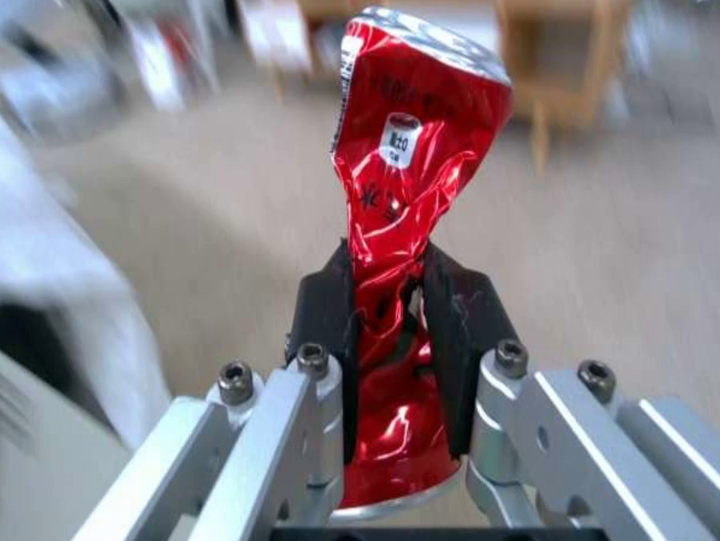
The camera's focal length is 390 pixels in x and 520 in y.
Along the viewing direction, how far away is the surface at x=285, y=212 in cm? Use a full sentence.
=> The estimated depth of the surface at x=285, y=212 from the camera is 120.6 cm.
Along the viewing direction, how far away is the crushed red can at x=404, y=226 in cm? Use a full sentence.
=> The estimated depth of the crushed red can at x=404, y=226 from the camera is 12.0 cm.
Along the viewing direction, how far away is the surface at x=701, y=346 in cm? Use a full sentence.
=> The estimated depth of the surface at x=701, y=346 from the camera is 72.1 cm.
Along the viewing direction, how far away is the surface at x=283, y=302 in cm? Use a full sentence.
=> The estimated depth of the surface at x=283, y=302 from the camera is 91.8 cm.
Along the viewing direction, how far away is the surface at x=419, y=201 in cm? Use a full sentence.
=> The estimated depth of the surface at x=419, y=201 from the camera is 12.0 cm.
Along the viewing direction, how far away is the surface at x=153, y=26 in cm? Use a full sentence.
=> The estimated depth of the surface at x=153, y=26 from the camera is 211.8 cm.
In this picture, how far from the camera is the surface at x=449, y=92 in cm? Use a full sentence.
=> From where the picture was taken, the surface at x=449, y=92 is about 11.5 cm away.
